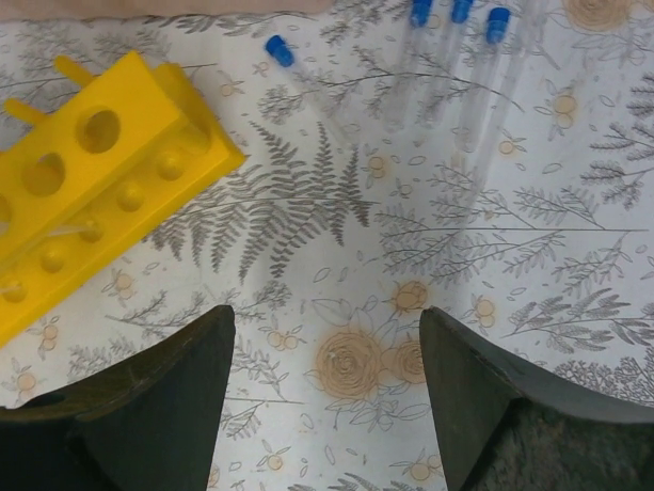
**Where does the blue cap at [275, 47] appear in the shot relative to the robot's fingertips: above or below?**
above

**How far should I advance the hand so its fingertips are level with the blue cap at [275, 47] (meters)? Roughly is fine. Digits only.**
0.20

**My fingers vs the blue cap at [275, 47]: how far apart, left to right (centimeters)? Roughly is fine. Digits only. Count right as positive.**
-3

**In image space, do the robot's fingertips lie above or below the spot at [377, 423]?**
above

